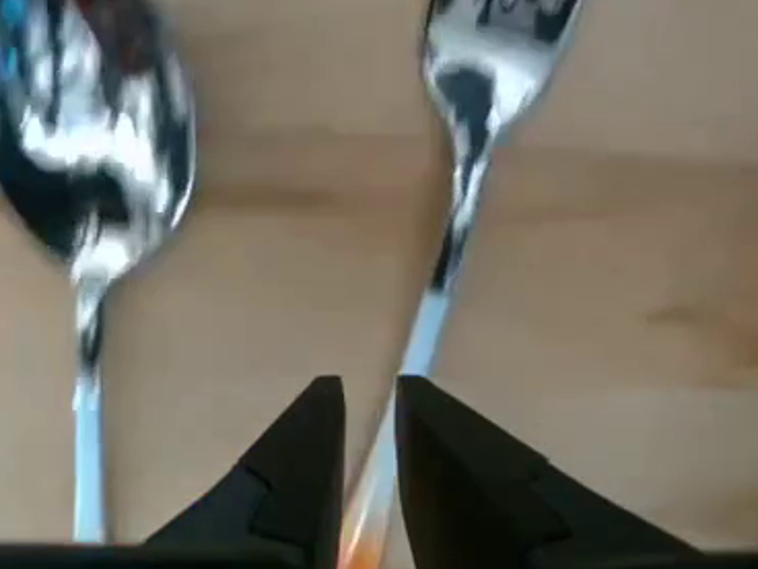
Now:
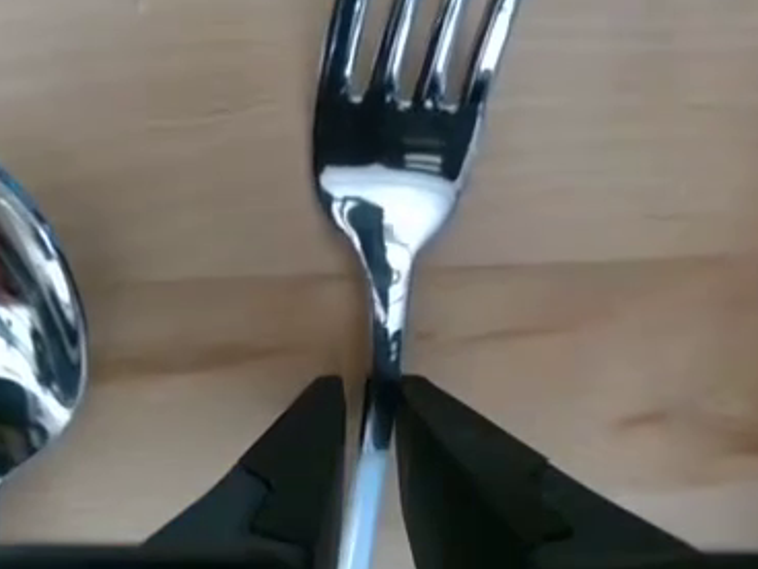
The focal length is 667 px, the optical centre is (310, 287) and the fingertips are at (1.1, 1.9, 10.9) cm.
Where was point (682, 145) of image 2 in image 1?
[747, 55]
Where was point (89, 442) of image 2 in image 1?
[187, 261]
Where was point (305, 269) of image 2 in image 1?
[399, 130]
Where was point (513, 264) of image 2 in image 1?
[581, 146]
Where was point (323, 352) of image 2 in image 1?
[405, 207]
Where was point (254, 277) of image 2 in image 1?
[353, 131]
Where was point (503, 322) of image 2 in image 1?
[564, 200]
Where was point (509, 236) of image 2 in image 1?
[581, 118]
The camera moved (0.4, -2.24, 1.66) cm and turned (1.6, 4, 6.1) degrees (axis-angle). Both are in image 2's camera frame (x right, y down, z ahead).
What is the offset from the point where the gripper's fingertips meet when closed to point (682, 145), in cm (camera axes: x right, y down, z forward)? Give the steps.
In image 1: (747, 55)
Lens distortion: small
With the camera's turn undone = (747, 55) rotated by (-1.6, -4, -6.1) degrees = (655, 44)
Disparity in y = 44 - 145 = -101 px
Pixels from centre = 44 - 287 = -243 px
Depth = (focal length × move down - pixels from centre × move ahead) / disparity = (667 × (-2.24) - (-243) × 1.66) / (-101) = (-1494.08 - (-403.38)) / (-101) = -1090.7 / (-101) = 10.8 cm
Right of the camera = (x - centre x) × depth / focal length = (682 - 310) × 10.8 / 667 = 6.0 cm
Down from the camera = (y - centre y) × depth / focal length = (145 - 287) × 10.8 / 667 = -2.3 cm
From the fingertips = (right, down, depth) - fingertips = (6.0, -2.3, 10.8) - (1.1, 1.9, 10.9) = (4.9, -4.2, -0.1) cm
Between the fingers? no
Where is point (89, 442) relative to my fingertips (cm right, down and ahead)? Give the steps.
In image 1: (187, 261)
Lens distortion: small
With the camera's turn undone = (187, 261) rotated by (-1.6, -4, -6.1) degrees = (137, 295)
Disparity in y = 295 - 442 = -147 px
Pixels from centre = 295 - 287 = 8 px
Depth = (focal length × move down - pixels from centre × move ahead) / disparity = (667 × (-2.24) - 8 × 1.66) / (-147) = (-1494.08 - 13.28) / (-147) = -1507.36 / (-147) = 10.3 cm
Right of the camera = (x - centre x) × depth / focal length = (89 - 310) × 10.3 / 667 = -3.4 cm
Down from the camera = (y - centre y) × depth / focal length = (442 - 287) × 10.3 / 667 = 2.4 cm
From the fingertips = (right, down, depth) - fingertips = (-3.4, 2.4, 10.3) - (1.1, 1.9, 10.9) = (-4.5, 0.5, -0.6) cm
Between the fingers? maybe
